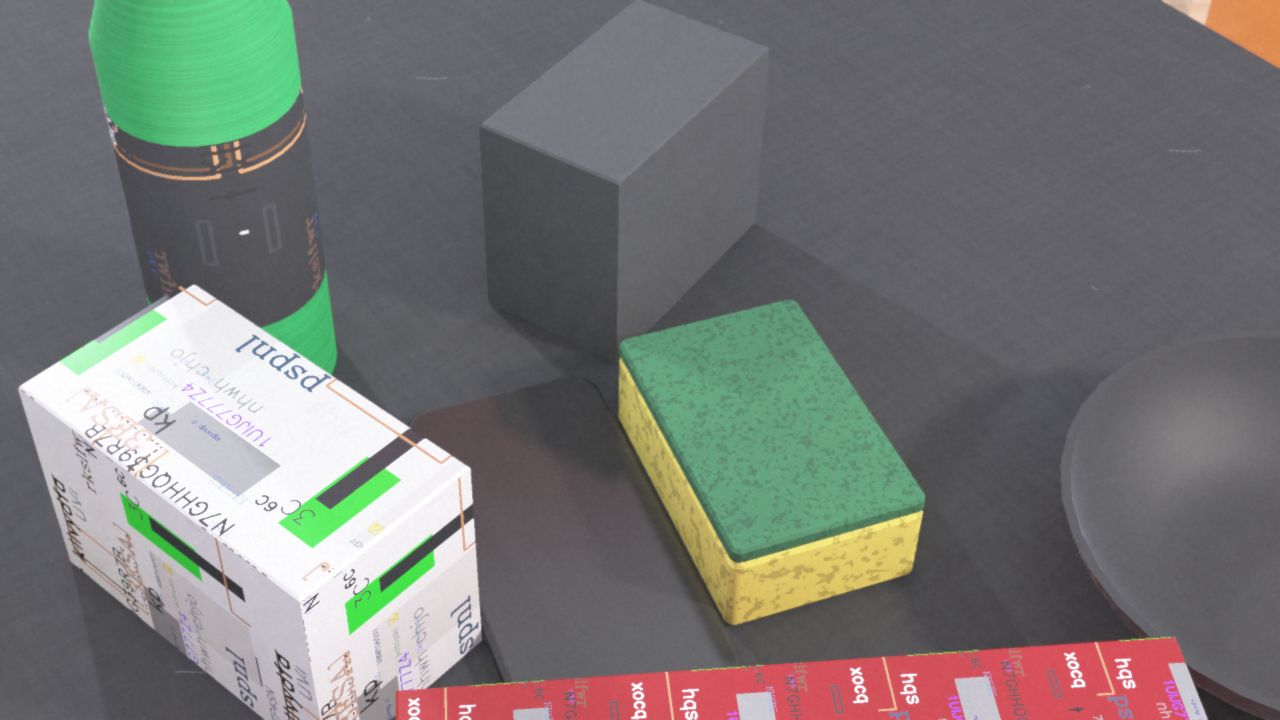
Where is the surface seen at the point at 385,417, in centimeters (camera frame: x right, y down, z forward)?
(-7.2, 1.6, 50.8)

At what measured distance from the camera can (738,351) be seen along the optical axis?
1.941 feet

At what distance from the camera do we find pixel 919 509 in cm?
54.7

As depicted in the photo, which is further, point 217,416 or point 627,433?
point 627,433

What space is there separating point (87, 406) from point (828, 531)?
217 mm

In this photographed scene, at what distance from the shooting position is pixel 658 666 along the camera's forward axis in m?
0.532

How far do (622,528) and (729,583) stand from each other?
1.85 inches

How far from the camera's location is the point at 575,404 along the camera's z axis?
612 mm

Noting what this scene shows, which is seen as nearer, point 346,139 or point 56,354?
point 56,354

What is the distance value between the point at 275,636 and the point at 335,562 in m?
0.032

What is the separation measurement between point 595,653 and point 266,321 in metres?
0.157

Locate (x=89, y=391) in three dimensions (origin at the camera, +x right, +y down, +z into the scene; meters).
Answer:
(-0.157, 0.009, 0.514)

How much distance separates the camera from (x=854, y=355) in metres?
0.644

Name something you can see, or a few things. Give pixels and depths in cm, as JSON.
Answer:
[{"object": "box", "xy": [259, 511], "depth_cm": 48.2}, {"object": "sponge", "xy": [767, 460], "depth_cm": 55.6}]

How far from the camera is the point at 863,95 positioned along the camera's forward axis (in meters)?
0.761

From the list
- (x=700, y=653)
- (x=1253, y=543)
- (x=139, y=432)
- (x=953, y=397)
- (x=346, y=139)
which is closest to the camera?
(x=139, y=432)

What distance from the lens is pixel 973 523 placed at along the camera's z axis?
58.7 cm

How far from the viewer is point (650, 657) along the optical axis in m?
0.535
